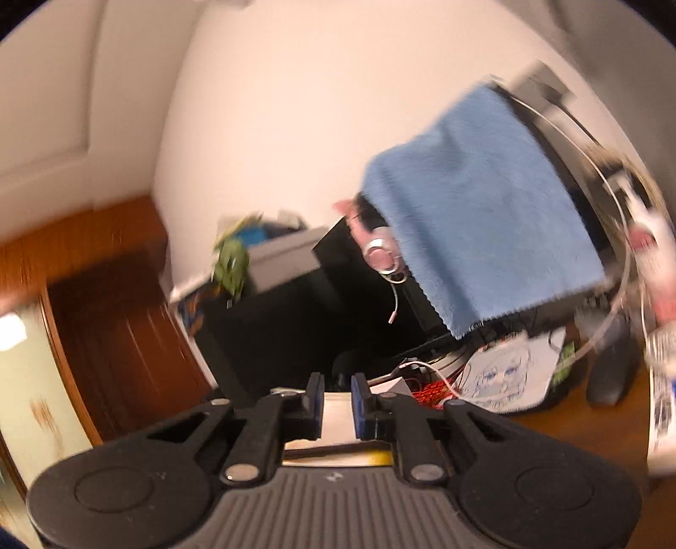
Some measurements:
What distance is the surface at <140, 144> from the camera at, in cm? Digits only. 156
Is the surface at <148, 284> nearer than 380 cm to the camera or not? Yes
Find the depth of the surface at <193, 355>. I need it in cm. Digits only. 221
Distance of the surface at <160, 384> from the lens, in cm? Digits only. 202
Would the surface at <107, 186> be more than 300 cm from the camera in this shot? No
